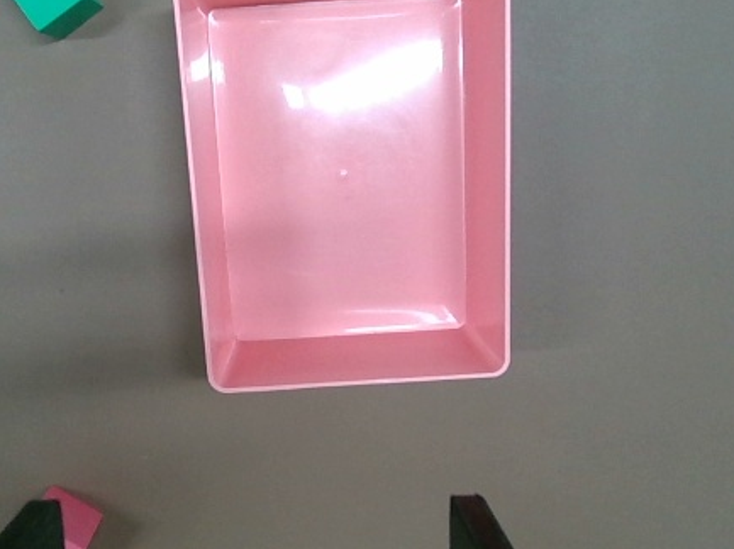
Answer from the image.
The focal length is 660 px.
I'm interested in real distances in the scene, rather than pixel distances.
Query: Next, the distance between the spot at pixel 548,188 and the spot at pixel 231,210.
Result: In the real scene, the spot at pixel 548,188 and the spot at pixel 231,210 are separated by 28.6 centimeters, point to point.
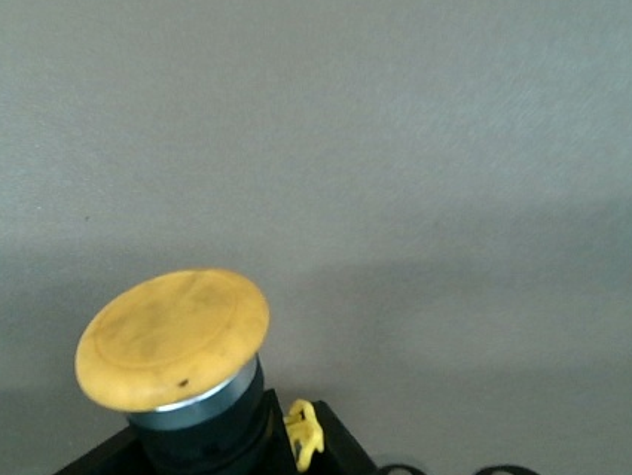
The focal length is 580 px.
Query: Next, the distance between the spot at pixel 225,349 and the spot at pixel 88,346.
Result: In the real scene, the spot at pixel 225,349 and the spot at pixel 88,346 are separated by 2.9 centimeters, point to point.
